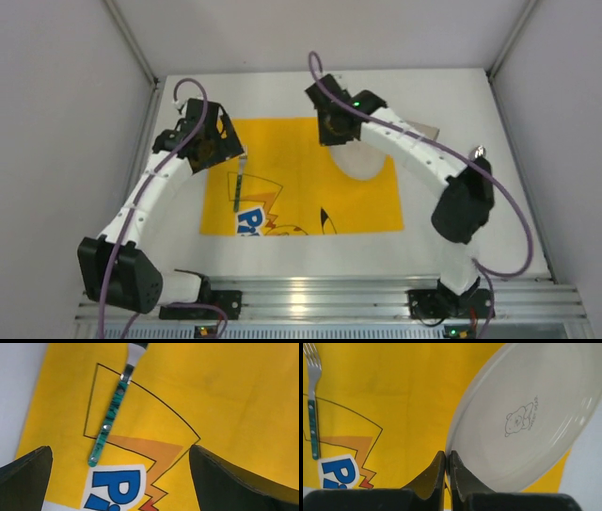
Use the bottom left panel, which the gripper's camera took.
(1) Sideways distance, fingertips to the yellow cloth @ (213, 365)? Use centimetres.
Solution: right: 12
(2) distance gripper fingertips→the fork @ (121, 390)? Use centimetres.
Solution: 15
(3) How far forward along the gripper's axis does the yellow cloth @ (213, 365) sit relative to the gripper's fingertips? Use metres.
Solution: 0.17
